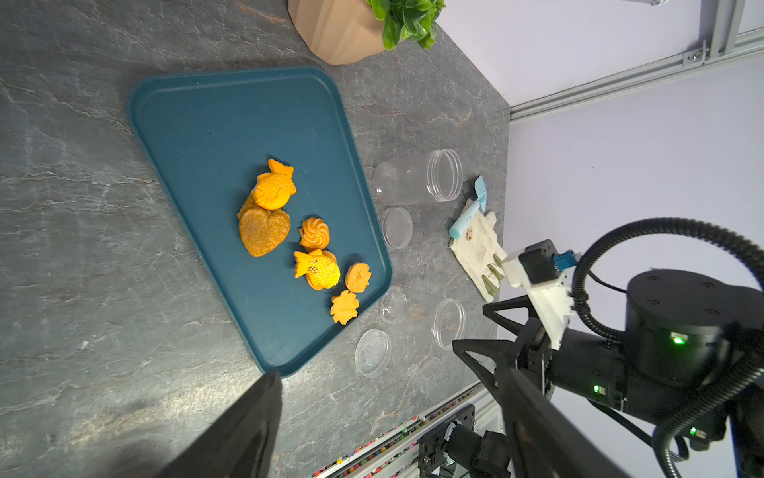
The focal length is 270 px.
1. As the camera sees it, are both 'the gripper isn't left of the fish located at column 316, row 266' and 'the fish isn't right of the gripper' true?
yes
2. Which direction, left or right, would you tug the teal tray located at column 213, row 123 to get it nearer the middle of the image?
right
